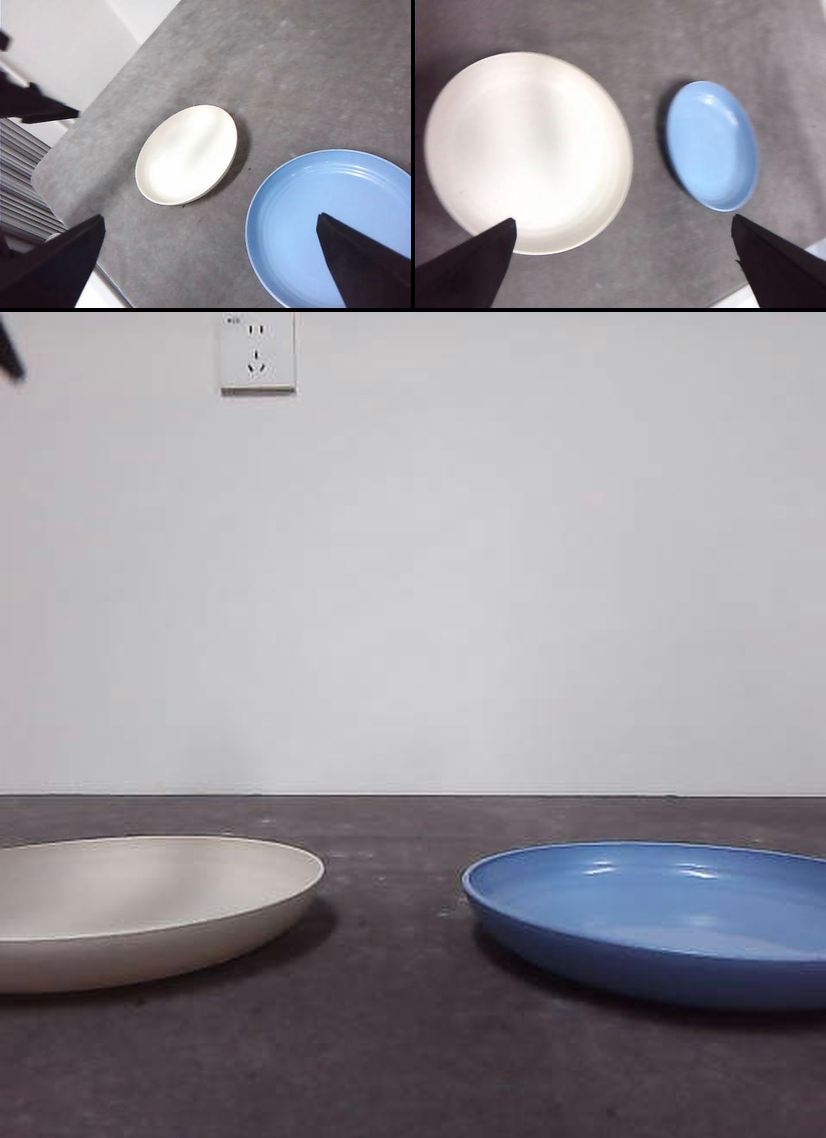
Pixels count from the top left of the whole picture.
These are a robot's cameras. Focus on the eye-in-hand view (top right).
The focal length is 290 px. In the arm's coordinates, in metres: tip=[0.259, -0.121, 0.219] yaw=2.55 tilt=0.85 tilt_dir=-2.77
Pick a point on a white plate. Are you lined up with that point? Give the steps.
White plate: at (528, 151)
Going straight down, the gripper lands at: (515, 238)
Error right in the image ≈ 0.001 m
Error up in the image ≈ 0.088 m
Image right, in the arm's axes = (cos(yaw), sin(yaw)) = (cos(2.55), sin(2.55)) = (-0.830, 0.558)
Image up, in the arm's axes = (-sin(yaw), cos(yaw)) = (-0.558, -0.830)
Move = error right × image right + error up × image up = 0.001 × (-0.830, 0.558) + 0.088 × (-0.558, -0.830) = (-0.050, -0.072) m
New position = tip + move = (0.259, -0.121) + (-0.050, -0.072) = (0.209, -0.193) m
Distance to move = √((-0.050)² + (-0.072)²) = 0.088 m
Lined up (within 0.02 m)? 0.088 ≥ 0.02, so no
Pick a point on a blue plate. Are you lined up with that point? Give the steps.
Blue plate: at (712, 146)
Going straight down, the gripper lands at: (515, 238)
Error right in the image ≈ 0.285 m
Error up in the image ≈ 0.141 m
Image right, in the arm's axes = (cos(yaw), sin(yaw)) = (cos(2.55), sin(2.55)) = (-0.830, 0.558)
Image up, in the arm's axes = (-sin(yaw), cos(yaw)) = (-0.558, -0.830)
Move = error right × image right + error up × image up = 0.285 × (-0.830, 0.558) + 0.141 × (-0.558, -0.830) = (-0.315, 0.042) m
New position = tip + move = (0.259, -0.121) + (-0.315, 0.042) = (-0.056, -0.079) m
Distance to move = √((-0.315)² + 0.042²) = 0.318 m
Lined up (within 0.02 m)? 0.318 ≥ 0.02, so no
